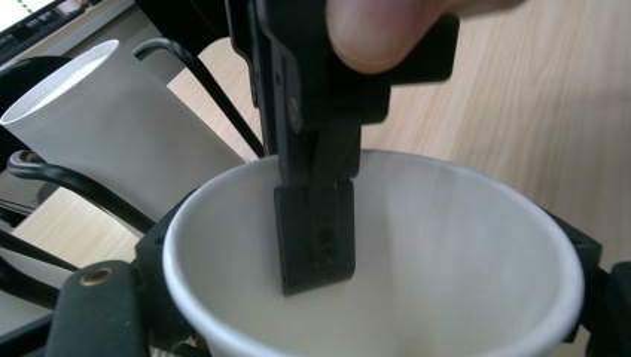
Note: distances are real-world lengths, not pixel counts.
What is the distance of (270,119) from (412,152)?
0.14 meters

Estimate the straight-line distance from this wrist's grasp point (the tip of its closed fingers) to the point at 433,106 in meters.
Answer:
0.17

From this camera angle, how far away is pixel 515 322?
2.64 inches

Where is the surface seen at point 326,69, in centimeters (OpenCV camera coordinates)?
(0.2, -2.2, 6.4)

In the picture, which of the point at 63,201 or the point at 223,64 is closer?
the point at 63,201

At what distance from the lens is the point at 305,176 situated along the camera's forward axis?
90mm

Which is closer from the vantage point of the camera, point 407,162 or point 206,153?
point 407,162

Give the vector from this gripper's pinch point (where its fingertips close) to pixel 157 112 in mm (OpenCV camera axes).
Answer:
(-77, -36, 24)

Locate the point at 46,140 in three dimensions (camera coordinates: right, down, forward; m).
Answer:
(-0.099, -0.014, 0.118)

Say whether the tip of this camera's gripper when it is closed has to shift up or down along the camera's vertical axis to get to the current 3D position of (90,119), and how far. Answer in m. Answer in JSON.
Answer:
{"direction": "up", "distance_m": 0.029}

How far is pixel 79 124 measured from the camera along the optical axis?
0.388 feet

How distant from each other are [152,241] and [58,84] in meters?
0.12

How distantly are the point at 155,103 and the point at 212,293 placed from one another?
97 millimetres

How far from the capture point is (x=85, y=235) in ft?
1.10

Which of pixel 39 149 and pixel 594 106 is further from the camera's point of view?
pixel 594 106

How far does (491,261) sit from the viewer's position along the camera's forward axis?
79 millimetres

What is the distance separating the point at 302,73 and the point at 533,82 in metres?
0.23

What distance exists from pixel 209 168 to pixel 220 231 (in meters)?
0.09

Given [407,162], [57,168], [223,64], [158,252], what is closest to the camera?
[158,252]

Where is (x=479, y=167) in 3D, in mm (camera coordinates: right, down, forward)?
(102, -7, 200)

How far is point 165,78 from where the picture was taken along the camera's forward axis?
162.0 centimetres

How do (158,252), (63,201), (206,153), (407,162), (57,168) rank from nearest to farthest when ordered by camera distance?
1. (158,252)
2. (407,162)
3. (57,168)
4. (206,153)
5. (63,201)

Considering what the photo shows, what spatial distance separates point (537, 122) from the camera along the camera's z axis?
204mm

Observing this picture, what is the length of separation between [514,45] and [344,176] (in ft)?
0.83

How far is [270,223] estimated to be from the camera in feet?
0.30

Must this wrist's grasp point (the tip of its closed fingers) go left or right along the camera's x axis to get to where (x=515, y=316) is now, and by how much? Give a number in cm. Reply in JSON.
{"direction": "right", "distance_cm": 3.3}

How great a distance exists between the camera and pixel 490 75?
0.820ft
